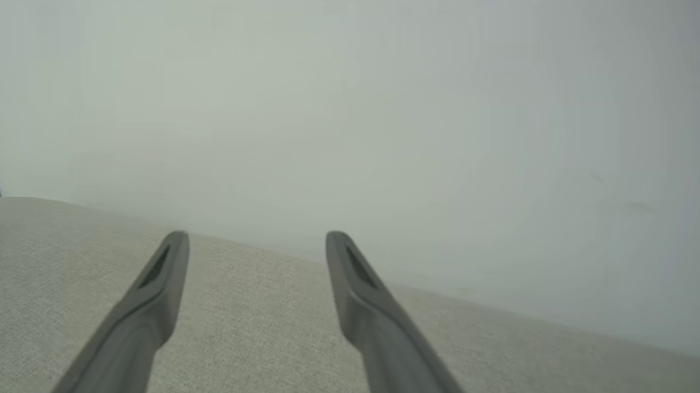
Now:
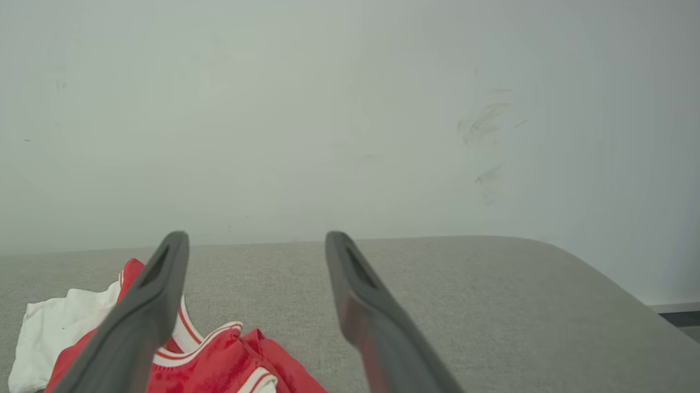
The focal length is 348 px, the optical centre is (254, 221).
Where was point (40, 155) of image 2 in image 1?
[173, 108]
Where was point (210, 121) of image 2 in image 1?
[395, 102]
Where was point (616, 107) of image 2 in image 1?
out of view
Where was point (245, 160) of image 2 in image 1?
[427, 165]
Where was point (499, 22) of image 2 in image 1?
out of view
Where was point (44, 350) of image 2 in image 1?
out of view
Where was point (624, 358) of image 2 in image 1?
out of view
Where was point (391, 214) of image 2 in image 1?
[633, 295]
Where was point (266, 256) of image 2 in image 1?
[468, 330]
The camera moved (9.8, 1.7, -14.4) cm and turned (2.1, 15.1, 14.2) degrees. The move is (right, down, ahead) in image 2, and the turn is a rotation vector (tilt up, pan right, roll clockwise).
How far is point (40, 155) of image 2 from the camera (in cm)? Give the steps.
Match in image 1: (173, 108)
Lens distortion: small
Without the rotation = (173, 108) rotated by (-2.1, -15.1, -14.2) degrees = (42, 147)
Disparity in y = 147 − 155 = -8 px, too small to triangulate
Depth ≈ 68.6 cm
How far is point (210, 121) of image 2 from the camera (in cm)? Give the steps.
Match in image 1: (395, 102)
Lens distortion: small
Without the rotation = (395, 102) rotated by (-2.1, -15.1, -14.2) degrees = (267, 104)
Disparity in x = 267 − 210 = 57 px
Pixels from centre = 267 − 254 = 13 px
Depth = (focal length × move right − pixels from centre × move ahead) ÷ disparity = (348 × 9.8 − 13 × (-14.4)) ÷ 57 = (3410.4 − (-187.2)) ÷ 57 = 3597.6 ÷ 57 = 63.1 cm
